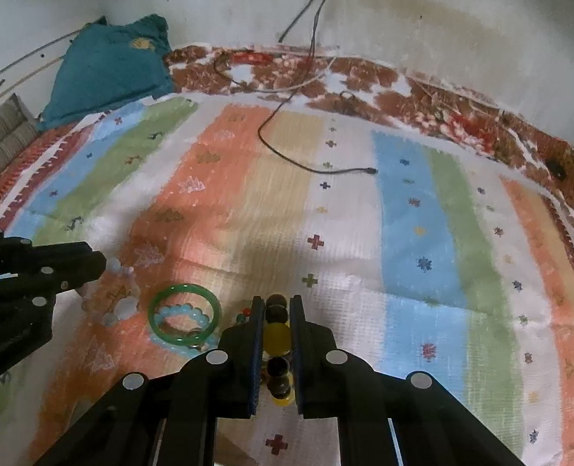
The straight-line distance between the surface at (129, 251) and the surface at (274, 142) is 30.1 centimetres.
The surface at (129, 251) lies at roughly 29.1 centimetres from the camera.
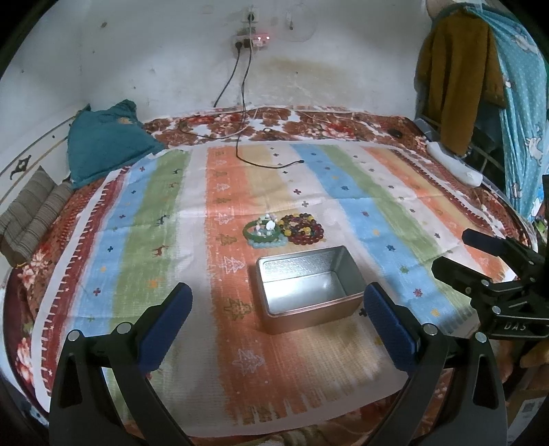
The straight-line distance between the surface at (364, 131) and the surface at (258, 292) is 101.7 centimetres.
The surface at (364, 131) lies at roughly 97.2 centimetres from the camera.
